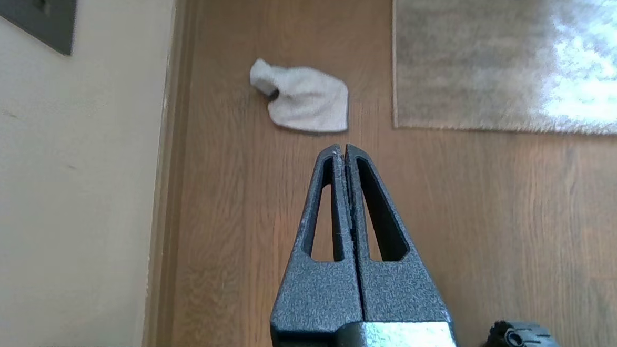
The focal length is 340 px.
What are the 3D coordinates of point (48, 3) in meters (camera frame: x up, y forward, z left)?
(0.162, 0.327, 0.247)

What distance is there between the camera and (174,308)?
62.7 centimetres

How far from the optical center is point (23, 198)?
311 millimetres

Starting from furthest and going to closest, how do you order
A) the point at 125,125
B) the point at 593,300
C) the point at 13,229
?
1. the point at 593,300
2. the point at 125,125
3. the point at 13,229

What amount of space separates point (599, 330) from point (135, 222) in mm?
824

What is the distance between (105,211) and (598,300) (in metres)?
0.833

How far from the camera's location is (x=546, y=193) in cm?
64.6

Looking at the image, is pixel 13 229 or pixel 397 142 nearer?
pixel 13 229

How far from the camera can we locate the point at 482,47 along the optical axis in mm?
673

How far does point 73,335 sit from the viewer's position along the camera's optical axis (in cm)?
40.2

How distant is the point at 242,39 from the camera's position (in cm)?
69.0

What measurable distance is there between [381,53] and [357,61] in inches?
1.96

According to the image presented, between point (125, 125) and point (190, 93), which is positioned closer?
point (125, 125)

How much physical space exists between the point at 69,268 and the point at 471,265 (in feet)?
2.050

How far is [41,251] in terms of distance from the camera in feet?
1.101

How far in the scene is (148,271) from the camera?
1.845 ft

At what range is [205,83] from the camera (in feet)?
2.227

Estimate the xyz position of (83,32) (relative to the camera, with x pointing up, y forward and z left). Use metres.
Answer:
(0.156, 0.381, 0.249)

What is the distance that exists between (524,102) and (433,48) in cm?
20.5

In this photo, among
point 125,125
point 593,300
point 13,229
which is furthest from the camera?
point 593,300

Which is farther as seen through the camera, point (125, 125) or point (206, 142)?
point (206, 142)

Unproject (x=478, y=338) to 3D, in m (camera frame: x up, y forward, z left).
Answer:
(-0.301, 0.614, -0.309)
